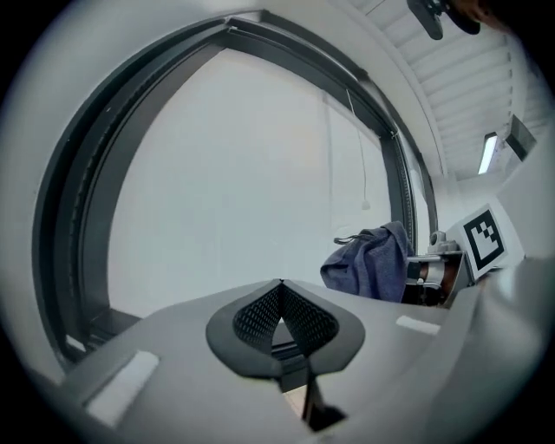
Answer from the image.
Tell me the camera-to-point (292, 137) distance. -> approximately 27.4 cm
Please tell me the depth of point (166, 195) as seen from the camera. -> approximately 15.9 cm
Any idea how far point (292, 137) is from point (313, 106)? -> approximately 18.7 cm
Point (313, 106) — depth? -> approximately 32.7 cm
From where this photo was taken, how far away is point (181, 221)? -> approximately 16.8 cm
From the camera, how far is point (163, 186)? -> approximately 15.7 cm
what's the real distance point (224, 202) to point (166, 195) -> approximately 9.2 cm
